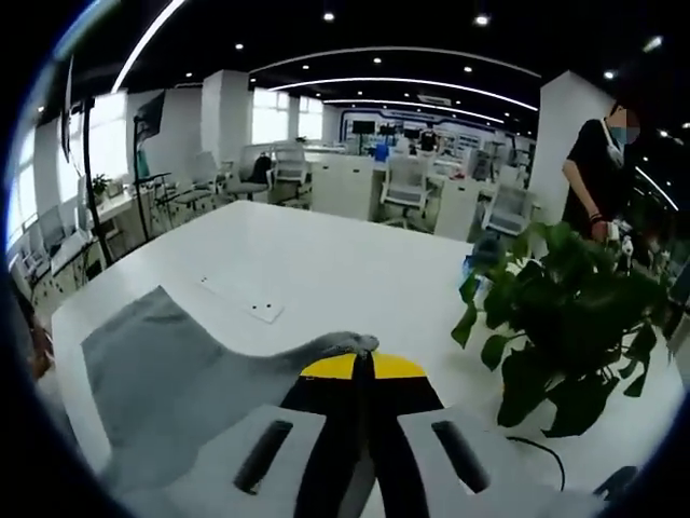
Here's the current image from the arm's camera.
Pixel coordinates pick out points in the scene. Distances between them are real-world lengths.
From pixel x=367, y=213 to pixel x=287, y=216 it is 6 feet.
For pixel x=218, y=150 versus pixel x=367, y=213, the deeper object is pixel x=218, y=150.
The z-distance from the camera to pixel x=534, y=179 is 8 feet.
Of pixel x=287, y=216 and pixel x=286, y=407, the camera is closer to pixel x=286, y=407.
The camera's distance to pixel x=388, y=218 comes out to 10 feet.
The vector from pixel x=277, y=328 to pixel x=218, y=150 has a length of 15 feet.
